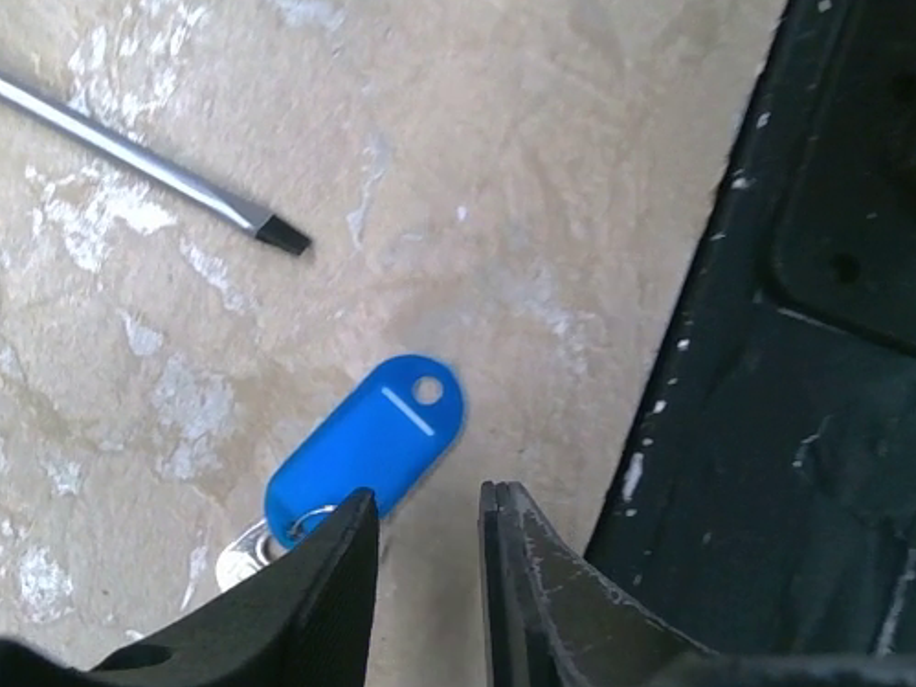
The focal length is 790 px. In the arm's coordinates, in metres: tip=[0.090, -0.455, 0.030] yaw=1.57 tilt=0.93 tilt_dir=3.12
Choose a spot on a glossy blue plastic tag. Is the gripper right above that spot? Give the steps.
Glossy blue plastic tag: at (375, 445)
Where the gripper would land: (441, 487)
Gap right in the picture ≈ -0.014 m
Gap up in the picture ≈ 0.009 m
Picture right, in the arm's axes = (cos(yaw), sin(yaw)) = (cos(1.57), sin(1.57)) = (0.001, 1.000)
Picture up, in the arm's axes = (-sin(yaw), cos(yaw)) = (-1.000, 0.001)
Move = gap right * picture right + gap up * picture up = -0.014 * (0.001, 1.000) + 0.009 * (-1.000, 0.001) = (-0.009, -0.014) m
Target = tip + move = (0.090, -0.455) + (-0.009, -0.014) = (0.081, -0.469) m
Distance to move = sqrt((-0.009)^2 + (-0.014)^2) = 0.017 m
Lined up (within 0.02 m)? 0.017 < 0.02, so yes
